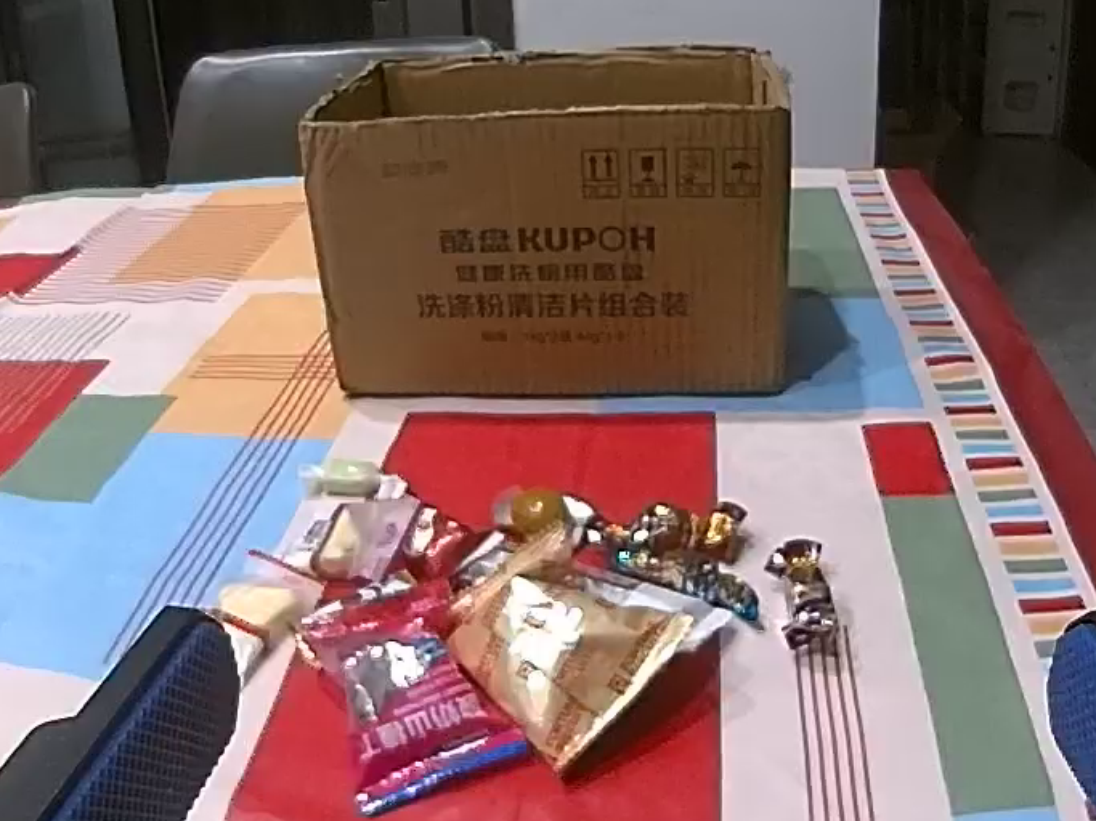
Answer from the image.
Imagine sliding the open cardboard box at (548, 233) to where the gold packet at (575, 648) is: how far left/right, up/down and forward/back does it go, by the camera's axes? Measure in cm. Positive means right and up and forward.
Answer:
(+2.3, -14.8, -15.6)
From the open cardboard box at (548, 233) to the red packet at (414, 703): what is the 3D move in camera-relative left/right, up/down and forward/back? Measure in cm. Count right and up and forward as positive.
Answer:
(-2.9, -16.5, -16.7)
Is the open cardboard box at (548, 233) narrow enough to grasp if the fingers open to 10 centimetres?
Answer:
No.
